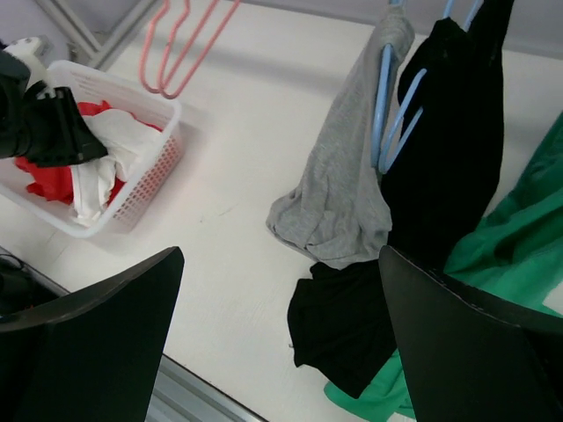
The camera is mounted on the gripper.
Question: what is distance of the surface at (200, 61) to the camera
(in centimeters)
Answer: 72.2 centimeters, roughly.

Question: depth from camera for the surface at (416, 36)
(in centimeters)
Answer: Its depth is about 65.5 centimeters.

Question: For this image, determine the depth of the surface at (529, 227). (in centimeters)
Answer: Roughly 28.5 centimeters from the viewpoint.

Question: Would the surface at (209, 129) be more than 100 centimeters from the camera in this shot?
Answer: No

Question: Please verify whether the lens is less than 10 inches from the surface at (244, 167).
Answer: No

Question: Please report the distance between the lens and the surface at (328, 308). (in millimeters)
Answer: Approximately 465 millimeters.

